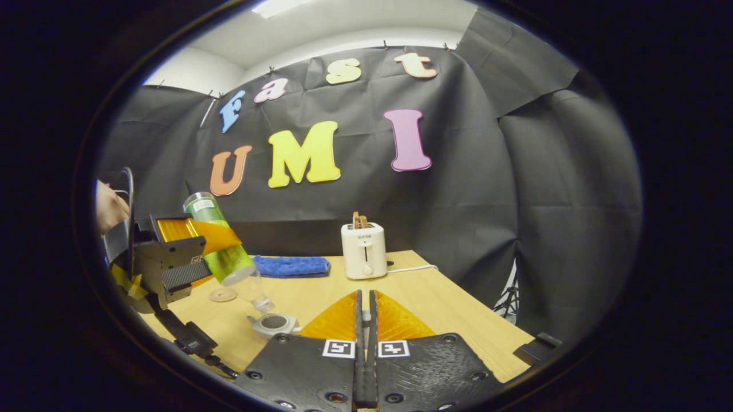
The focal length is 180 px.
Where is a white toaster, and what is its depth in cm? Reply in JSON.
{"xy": [363, 252], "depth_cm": 50.6}
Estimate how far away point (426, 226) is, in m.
0.74
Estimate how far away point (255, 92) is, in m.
0.83
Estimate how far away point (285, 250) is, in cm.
74.4
